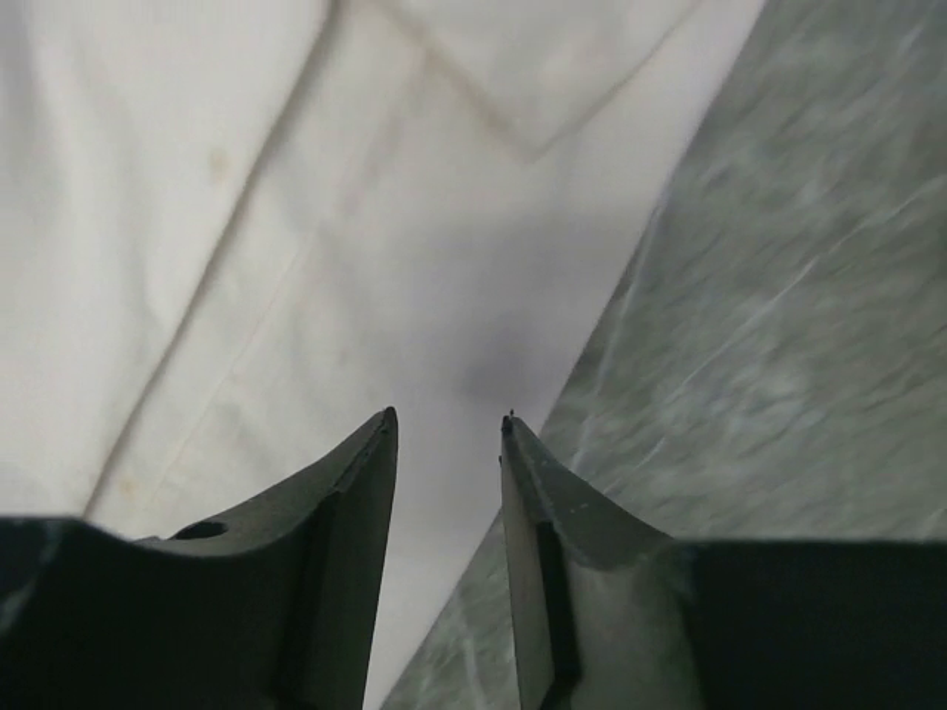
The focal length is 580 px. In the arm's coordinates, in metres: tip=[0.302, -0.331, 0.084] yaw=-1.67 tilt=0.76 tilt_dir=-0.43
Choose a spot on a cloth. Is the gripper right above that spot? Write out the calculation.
Cloth: pixel (290, 218)
Going straight down, the gripper lands at: (399, 373)
Gap right in the image ≈ -0.037 m
Gap up in the image ≈ 0.056 m
Image right, in the arm's axes = (cos(yaw), sin(yaw)) = (cos(-1.67), sin(-1.67)) = (-0.099, -0.995)
Image up, in the arm's axes = (-sin(yaw), cos(yaw)) = (0.995, -0.099)
Move = gap right × image right + gap up × image up = -0.037 × (-0.099, -0.995) + 0.056 × (0.995, -0.099) = (0.059, 0.031) m
Target = tip + move = (0.302, -0.331) + (0.059, 0.031) = (0.361, -0.300) m
Length of the move = √(0.059² + 0.031²) = 0.067 m
Lined up (within 0.02 m)? 0.067 ≥ 0.02, so no
